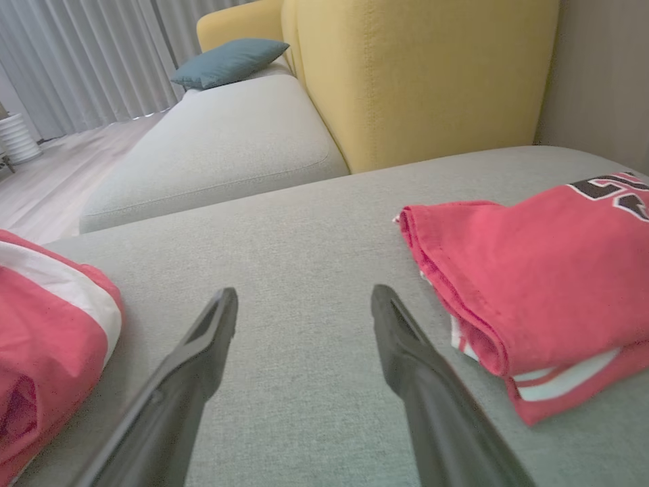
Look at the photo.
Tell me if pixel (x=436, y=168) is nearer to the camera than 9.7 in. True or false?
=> false
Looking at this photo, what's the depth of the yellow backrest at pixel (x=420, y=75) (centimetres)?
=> approx. 51.4 cm
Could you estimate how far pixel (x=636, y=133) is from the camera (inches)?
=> approx. 17.9 in
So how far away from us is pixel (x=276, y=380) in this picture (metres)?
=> approx. 0.207 m
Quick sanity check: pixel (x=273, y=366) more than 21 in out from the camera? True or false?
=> false
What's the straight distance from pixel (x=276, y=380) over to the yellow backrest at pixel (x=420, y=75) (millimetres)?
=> approx. 484 mm
